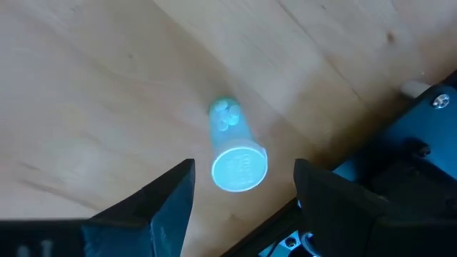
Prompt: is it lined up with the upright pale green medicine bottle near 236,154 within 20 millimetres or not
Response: yep

